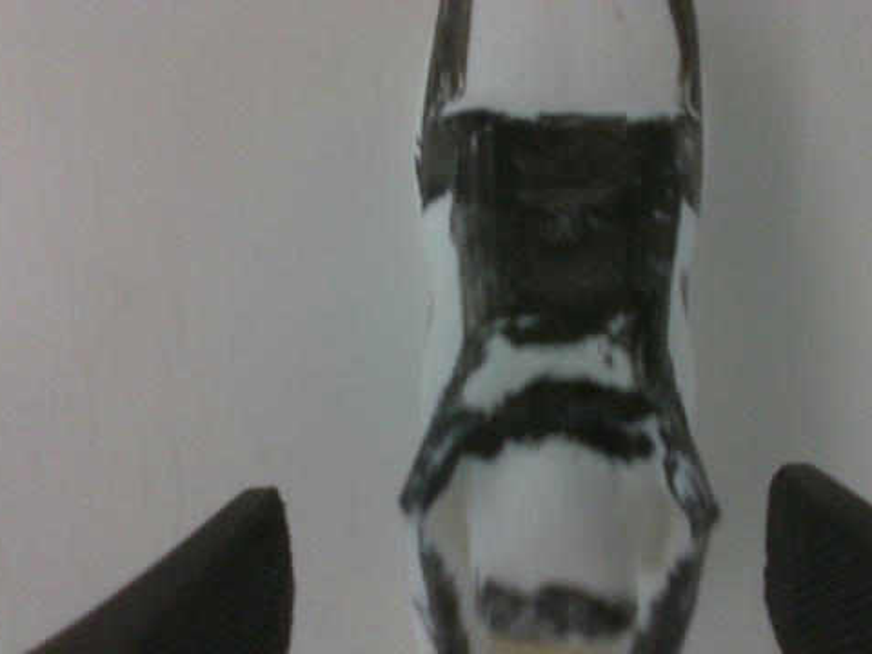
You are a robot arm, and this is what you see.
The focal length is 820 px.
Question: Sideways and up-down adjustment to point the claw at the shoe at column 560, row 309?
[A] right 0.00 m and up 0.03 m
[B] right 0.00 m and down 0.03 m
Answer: A

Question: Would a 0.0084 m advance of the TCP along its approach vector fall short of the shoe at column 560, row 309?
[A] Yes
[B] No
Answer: A

